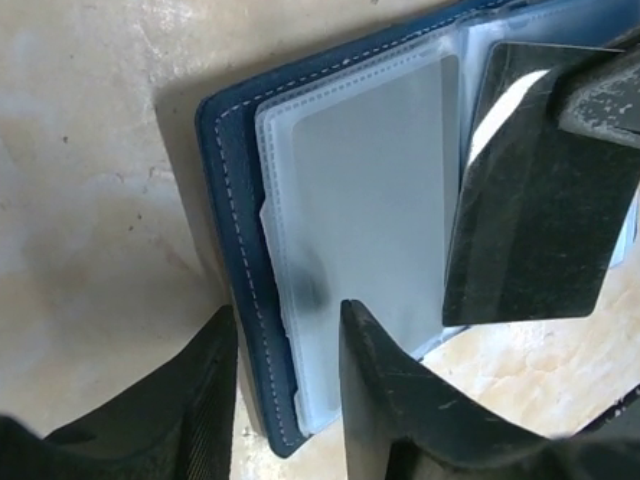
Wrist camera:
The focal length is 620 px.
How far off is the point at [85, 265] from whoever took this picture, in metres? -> 0.126 metres from the camera.
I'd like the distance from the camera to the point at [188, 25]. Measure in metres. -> Roughly 0.121 metres.
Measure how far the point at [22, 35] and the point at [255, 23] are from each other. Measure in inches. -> About 1.8 inches apart.
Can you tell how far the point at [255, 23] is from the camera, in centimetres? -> About 13.0 centimetres from the camera.
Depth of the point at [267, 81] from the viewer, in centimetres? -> That's 13.1 centimetres.
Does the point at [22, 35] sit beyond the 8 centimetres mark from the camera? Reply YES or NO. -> YES
